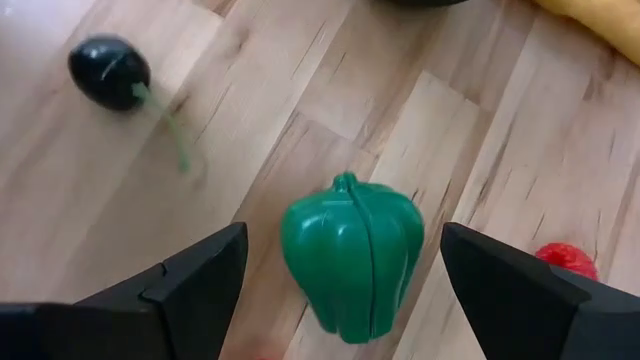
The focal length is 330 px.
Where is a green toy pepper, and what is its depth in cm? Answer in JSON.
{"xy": [352, 254], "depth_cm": 9.7}
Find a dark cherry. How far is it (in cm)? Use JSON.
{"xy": [108, 70], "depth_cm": 10.8}
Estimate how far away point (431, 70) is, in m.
0.157
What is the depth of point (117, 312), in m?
0.047
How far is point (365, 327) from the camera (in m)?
0.106
